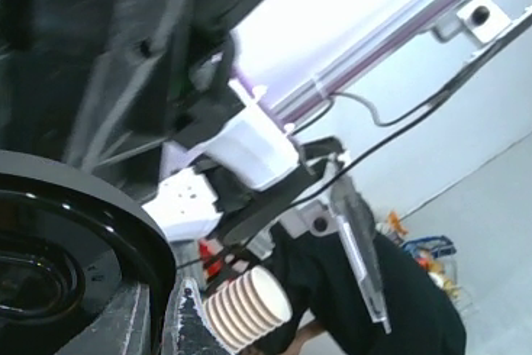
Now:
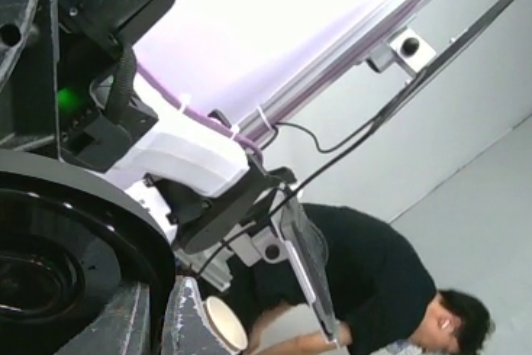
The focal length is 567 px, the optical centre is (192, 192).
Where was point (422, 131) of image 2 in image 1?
[478, 101]
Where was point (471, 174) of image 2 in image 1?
[527, 149]
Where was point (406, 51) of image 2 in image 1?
[475, 20]
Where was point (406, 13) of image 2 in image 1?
out of view
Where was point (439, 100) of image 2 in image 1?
[499, 70]
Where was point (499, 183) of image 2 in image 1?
out of view
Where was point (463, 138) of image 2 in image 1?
[521, 110]
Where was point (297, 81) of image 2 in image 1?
[357, 50]
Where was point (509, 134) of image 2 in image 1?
out of view
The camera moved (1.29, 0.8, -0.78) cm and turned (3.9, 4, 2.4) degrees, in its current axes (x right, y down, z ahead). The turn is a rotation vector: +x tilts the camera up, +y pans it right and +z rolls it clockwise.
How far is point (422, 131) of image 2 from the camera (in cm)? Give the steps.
Same point in image 1: (478, 101)
Lens distortion: small
Corrected for the turn = (478, 101) rotated by (-3.9, -4, -2.4) degrees = (425, 132)
Shift in x = 425 - 422 = 3 px, too small to triangulate
Estimated depth: about 295.0 cm
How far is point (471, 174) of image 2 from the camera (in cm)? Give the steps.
Same point in image 1: (527, 149)
Lens distortion: small
Corrected for the turn = (527, 149) rotated by (-3.9, -4, -2.4) degrees = (473, 176)
Shift in x = 473 - 471 = 2 px, too small to triangulate
Estimated depth: about 308.2 cm
